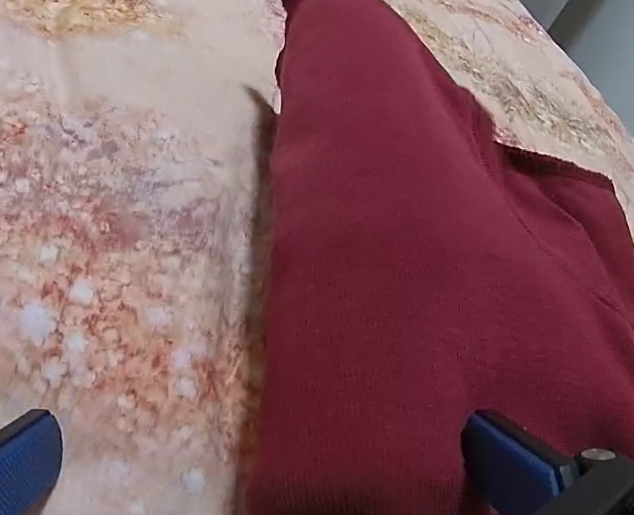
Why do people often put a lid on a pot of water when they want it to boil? The lid keeps the heat in, so the water boils sooner.
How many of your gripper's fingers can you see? Two
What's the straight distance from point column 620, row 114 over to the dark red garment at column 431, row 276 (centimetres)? Approx. 242.3 centimeters.
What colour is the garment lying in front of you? Dark red, like maroon
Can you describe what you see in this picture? A piece of plain fabric clothing lies on a cloth with a mottled, floral-looking print, with my two gripper fingers showing at the bottom of the view.
